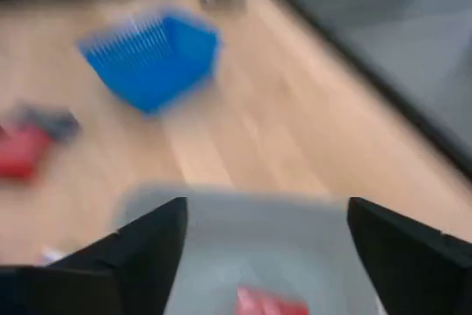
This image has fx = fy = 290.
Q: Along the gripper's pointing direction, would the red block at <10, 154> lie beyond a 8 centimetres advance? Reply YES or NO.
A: YES.
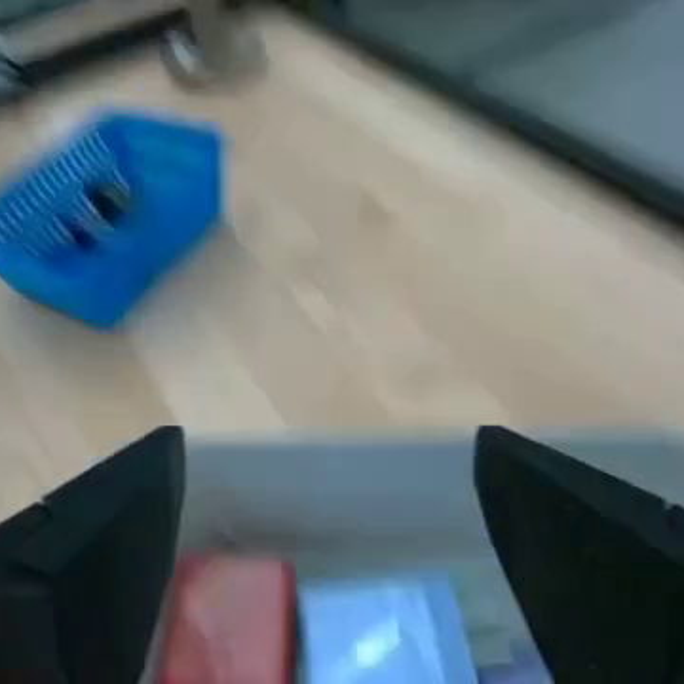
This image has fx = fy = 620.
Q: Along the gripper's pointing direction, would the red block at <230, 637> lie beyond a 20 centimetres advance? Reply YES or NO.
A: NO.
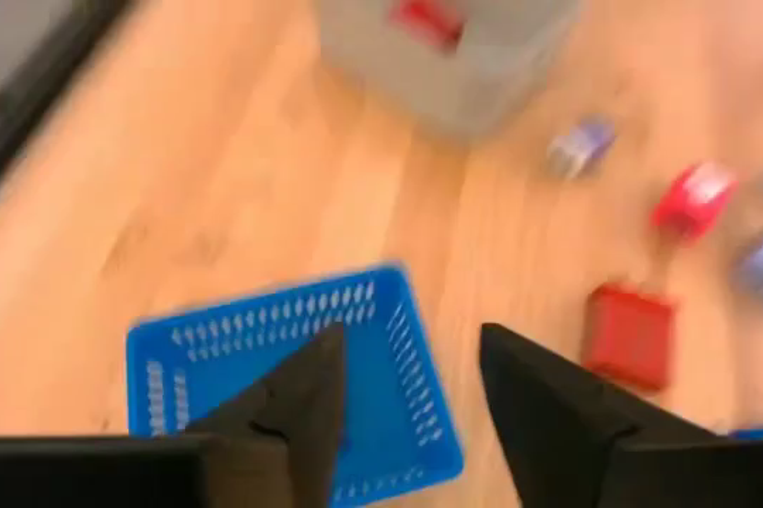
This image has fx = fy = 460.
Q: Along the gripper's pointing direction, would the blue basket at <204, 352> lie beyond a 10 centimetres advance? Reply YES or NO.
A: YES.
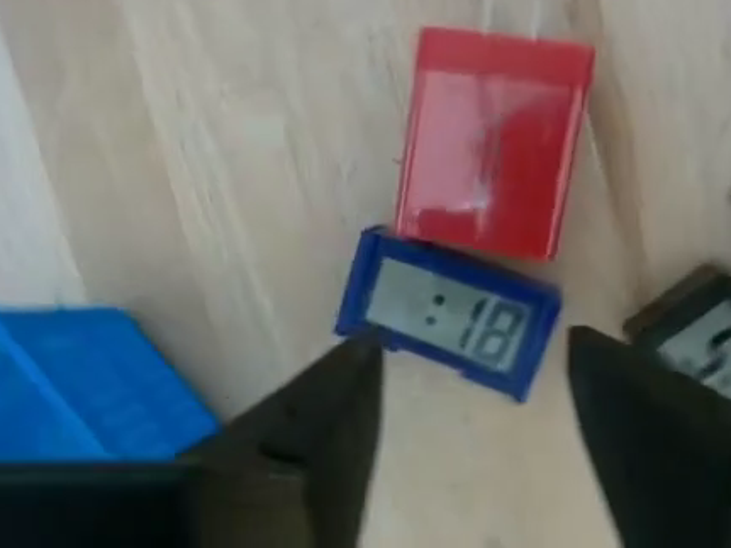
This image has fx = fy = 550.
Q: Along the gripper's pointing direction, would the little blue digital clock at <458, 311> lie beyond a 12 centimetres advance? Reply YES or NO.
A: NO.
